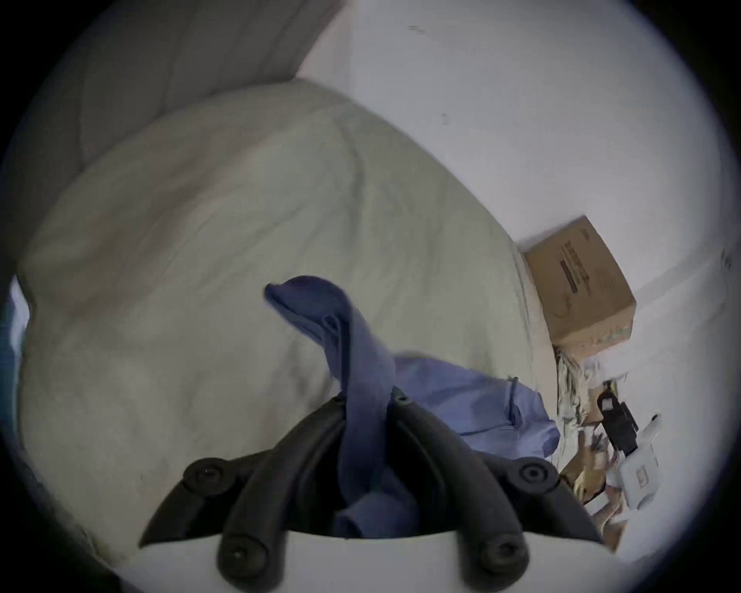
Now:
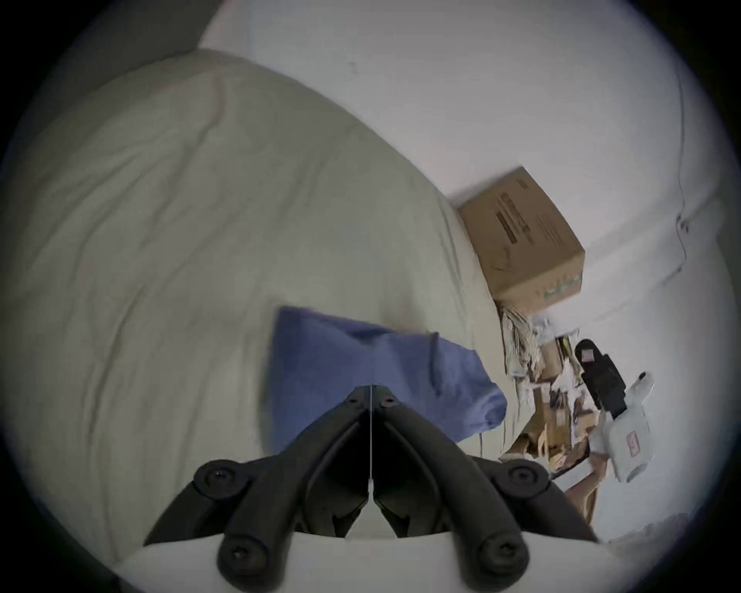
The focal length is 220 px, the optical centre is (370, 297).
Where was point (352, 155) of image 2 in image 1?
[448, 210]
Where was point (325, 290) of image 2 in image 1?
[452, 341]
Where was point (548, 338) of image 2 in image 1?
[597, 382]
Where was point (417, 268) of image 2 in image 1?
[501, 320]
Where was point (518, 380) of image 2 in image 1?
[566, 421]
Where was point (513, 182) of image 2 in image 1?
[577, 231]
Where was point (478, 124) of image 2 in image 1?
[547, 175]
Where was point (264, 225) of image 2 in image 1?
[412, 286]
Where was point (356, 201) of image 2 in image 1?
[460, 261]
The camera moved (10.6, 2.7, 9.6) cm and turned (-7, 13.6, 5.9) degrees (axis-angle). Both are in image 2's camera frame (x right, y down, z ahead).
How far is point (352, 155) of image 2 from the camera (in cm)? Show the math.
In image 1: (448, 210)
Lens distortion: too large to triangulate
Depth ≈ 49.3 cm
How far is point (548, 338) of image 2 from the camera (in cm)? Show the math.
In image 1: (597, 382)
Lens distortion: too large to triangulate
Depth ≈ 129.5 cm
